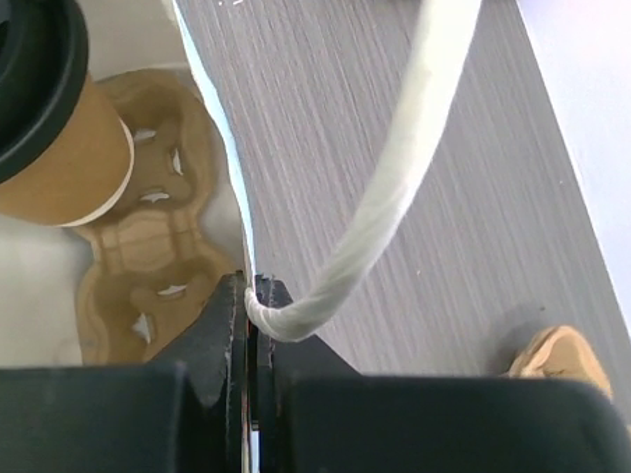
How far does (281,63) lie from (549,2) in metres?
0.347

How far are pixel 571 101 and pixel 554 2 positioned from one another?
11.2cm

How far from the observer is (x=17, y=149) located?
151 millimetres

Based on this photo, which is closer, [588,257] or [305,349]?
[305,349]

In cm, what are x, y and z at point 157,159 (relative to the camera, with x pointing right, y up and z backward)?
(-9.9, 4.8, -33.4)

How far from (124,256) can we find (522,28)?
554 millimetres

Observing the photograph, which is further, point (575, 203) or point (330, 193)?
point (575, 203)

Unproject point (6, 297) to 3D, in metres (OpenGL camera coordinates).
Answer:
(-0.190, -0.038, -0.320)

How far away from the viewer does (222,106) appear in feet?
1.478

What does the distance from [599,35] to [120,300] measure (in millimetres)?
560

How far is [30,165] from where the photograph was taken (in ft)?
0.523

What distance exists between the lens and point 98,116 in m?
0.197

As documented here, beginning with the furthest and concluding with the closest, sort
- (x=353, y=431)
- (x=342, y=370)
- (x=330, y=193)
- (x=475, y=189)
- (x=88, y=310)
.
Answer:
(x=475, y=189) > (x=330, y=193) > (x=88, y=310) > (x=342, y=370) > (x=353, y=431)

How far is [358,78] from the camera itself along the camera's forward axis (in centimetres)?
52.5

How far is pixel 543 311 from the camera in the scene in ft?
1.946

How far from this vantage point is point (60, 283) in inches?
12.82

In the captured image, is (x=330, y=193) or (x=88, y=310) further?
(x=330, y=193)

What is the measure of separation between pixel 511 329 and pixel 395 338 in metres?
0.143

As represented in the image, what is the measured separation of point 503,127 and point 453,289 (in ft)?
0.654

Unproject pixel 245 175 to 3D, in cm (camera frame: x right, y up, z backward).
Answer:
(-5.9, 5.1, -44.9)

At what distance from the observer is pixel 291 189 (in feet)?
1.538

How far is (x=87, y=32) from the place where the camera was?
0.162 m

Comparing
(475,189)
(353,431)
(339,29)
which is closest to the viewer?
(353,431)
